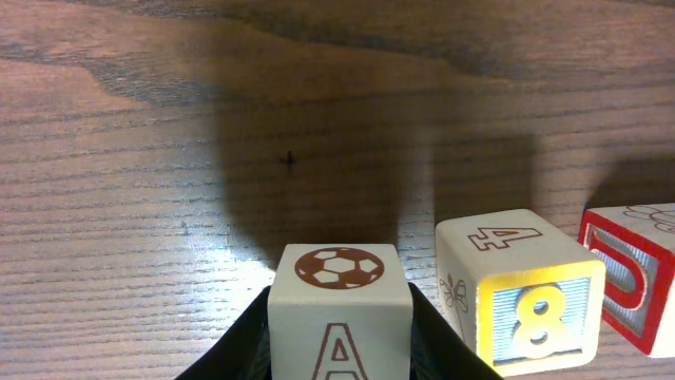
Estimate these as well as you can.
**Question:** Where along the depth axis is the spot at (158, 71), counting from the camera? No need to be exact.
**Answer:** 9cm.

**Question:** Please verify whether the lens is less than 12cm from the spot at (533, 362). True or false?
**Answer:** True.

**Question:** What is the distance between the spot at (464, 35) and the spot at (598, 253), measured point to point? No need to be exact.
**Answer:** 7cm.

